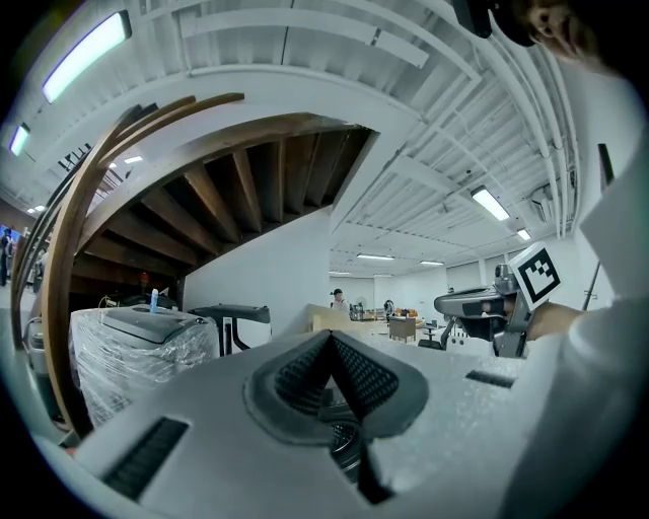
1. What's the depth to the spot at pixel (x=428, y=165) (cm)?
135.0 cm
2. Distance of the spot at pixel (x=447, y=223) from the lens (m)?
2.485 m
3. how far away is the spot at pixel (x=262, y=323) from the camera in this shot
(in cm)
115.6 cm
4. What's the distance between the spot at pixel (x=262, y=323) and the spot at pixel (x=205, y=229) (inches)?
38.4 in
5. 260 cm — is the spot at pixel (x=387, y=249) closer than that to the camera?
no
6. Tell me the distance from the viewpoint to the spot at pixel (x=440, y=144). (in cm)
106.3 cm
